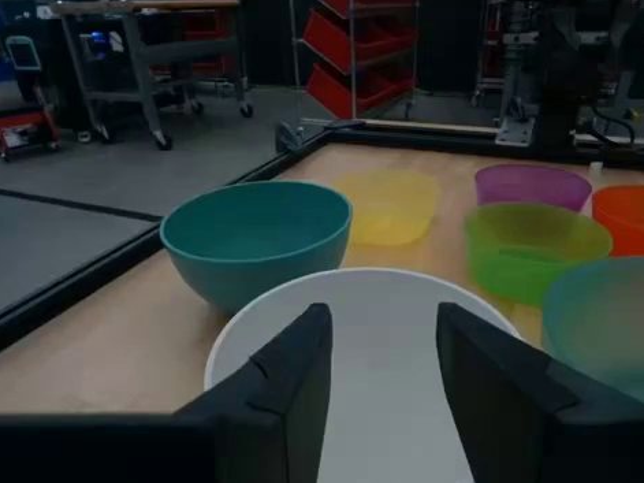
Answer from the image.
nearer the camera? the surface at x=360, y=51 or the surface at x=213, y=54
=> surface at x=360, y=51
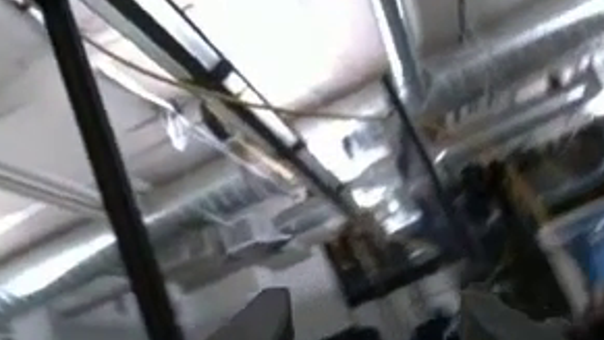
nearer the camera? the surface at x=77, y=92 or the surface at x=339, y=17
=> surface at x=77, y=92
